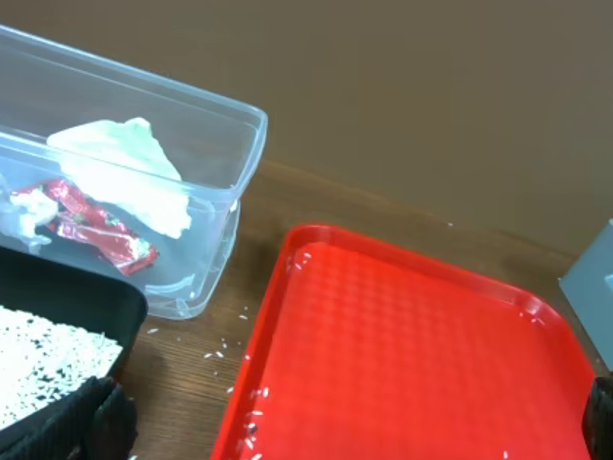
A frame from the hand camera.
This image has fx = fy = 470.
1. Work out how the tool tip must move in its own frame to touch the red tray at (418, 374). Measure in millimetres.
right by 45 millimetres / down by 182 millimetres / forward by 207 millimetres
